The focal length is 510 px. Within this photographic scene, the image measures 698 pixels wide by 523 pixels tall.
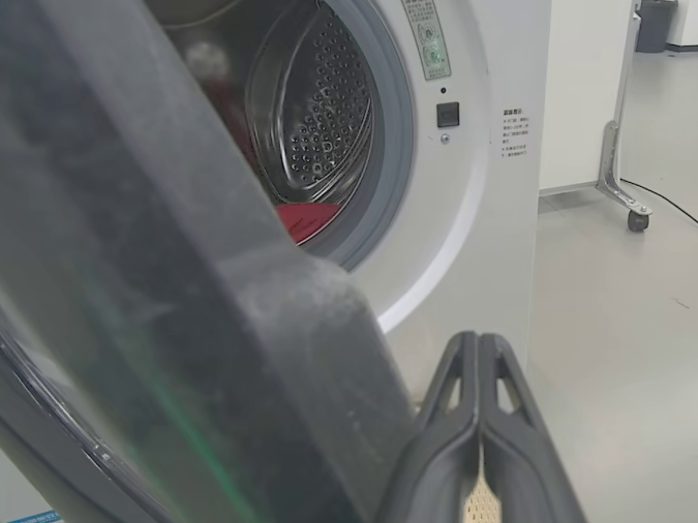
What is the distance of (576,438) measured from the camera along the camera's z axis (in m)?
0.646

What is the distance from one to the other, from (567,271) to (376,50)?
74.9cm

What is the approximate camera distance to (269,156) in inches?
29.27

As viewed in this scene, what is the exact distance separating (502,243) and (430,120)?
0.146 meters

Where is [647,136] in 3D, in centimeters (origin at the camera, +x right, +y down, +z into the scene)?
(104.5, -44.6, 163.0)

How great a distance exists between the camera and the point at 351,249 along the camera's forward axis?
0.482 meters

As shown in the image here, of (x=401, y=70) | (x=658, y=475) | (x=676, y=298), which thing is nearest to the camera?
(x=401, y=70)

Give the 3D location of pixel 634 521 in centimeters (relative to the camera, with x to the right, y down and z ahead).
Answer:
(32.3, 30.3, 53.7)

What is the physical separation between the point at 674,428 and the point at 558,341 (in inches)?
8.92

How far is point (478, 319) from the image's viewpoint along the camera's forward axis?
546 millimetres

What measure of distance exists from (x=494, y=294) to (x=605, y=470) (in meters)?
0.293

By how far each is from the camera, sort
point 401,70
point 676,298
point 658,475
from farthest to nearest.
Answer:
point 676,298 → point 658,475 → point 401,70

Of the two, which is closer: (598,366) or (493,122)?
(493,122)

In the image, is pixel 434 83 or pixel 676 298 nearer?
pixel 434 83

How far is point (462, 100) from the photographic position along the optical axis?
0.431m

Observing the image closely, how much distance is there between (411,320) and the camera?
1.715ft

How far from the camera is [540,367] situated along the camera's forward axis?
0.767 metres

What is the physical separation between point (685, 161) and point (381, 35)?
1445 millimetres

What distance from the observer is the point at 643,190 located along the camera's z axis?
1.277 meters

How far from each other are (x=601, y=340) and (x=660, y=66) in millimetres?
2491

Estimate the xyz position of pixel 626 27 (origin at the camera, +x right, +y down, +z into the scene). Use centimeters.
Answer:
(59.6, -51.8, 100.7)

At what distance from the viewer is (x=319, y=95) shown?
0.704 m

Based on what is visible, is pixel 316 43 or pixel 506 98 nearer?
pixel 506 98
